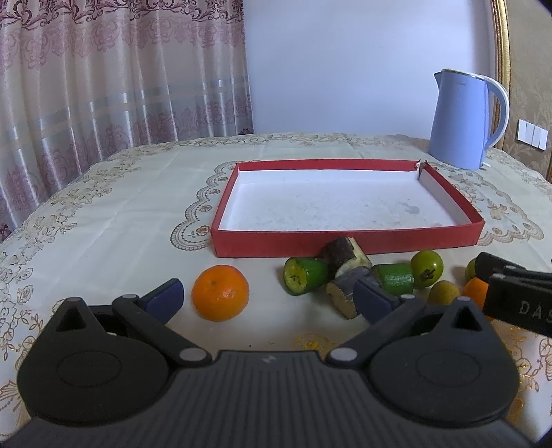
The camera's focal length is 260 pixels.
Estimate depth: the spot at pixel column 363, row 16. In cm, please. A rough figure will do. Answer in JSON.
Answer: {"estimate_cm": 82}
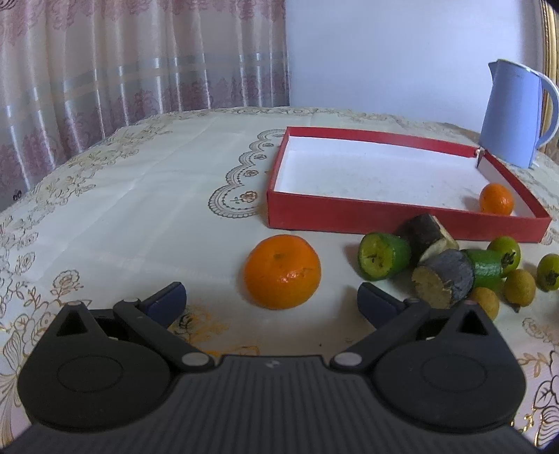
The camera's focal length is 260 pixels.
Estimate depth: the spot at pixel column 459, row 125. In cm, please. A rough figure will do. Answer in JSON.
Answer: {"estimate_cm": 88}
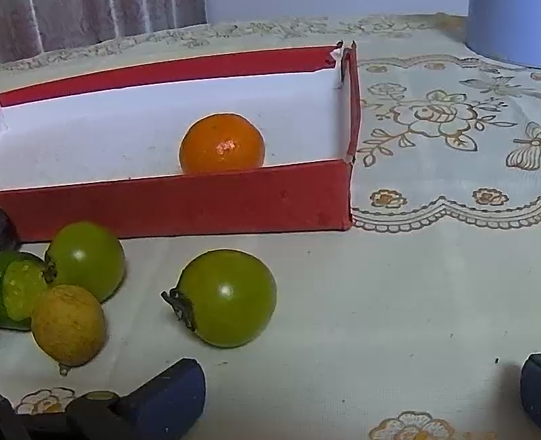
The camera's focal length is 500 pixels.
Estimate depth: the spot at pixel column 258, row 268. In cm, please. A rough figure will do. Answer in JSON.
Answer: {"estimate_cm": 17}
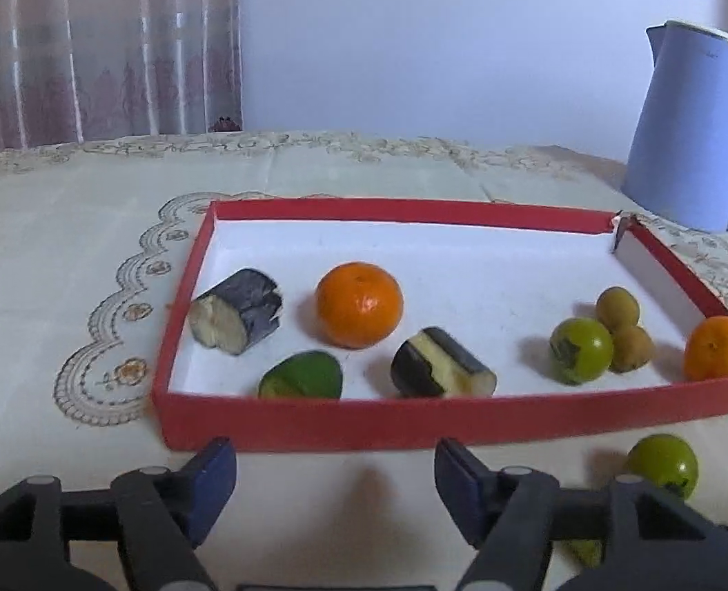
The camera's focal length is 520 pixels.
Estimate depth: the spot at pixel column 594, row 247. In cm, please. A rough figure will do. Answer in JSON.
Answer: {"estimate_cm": 37}
